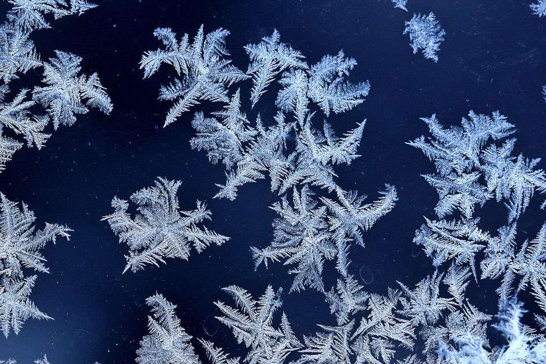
the cluster of frost crystals at (279, 141) size along longest axis - 42 mm
the frost crystal at (160, 225) long side - 19 mm
Distance (the ice crystal at (481, 167), the frost crystal at (160, 225)) - 49 mm
